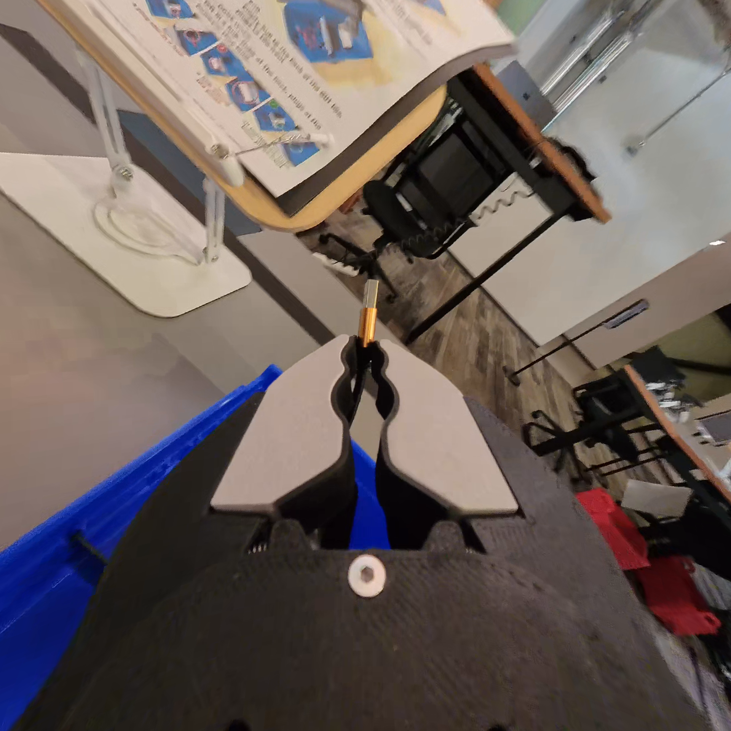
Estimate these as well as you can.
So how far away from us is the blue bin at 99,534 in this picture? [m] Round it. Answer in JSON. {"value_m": 0.17}
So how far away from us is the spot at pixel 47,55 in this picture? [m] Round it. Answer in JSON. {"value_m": 0.43}
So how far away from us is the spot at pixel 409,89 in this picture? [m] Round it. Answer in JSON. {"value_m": 0.28}
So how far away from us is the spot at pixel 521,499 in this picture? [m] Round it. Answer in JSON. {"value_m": 0.07}
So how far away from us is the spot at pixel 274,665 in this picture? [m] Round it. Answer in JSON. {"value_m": 0.04}
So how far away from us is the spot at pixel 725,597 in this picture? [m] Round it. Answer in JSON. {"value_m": 2.57}
